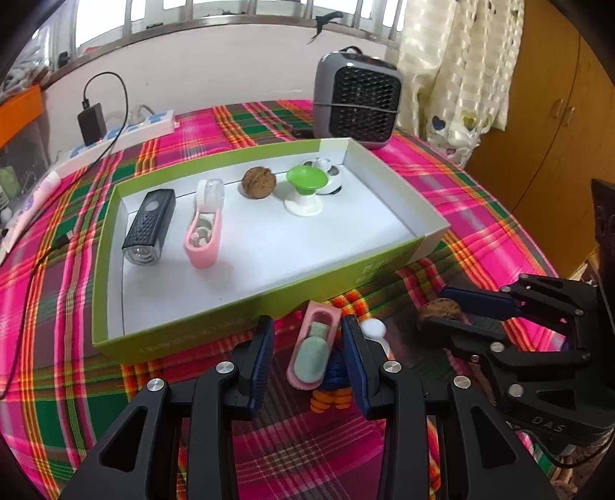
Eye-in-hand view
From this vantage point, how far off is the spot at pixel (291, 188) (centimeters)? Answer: about 21.4 centimeters
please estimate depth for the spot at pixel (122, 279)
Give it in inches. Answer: about 5.2 inches
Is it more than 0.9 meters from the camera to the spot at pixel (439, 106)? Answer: no
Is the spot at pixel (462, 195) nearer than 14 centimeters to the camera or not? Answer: no
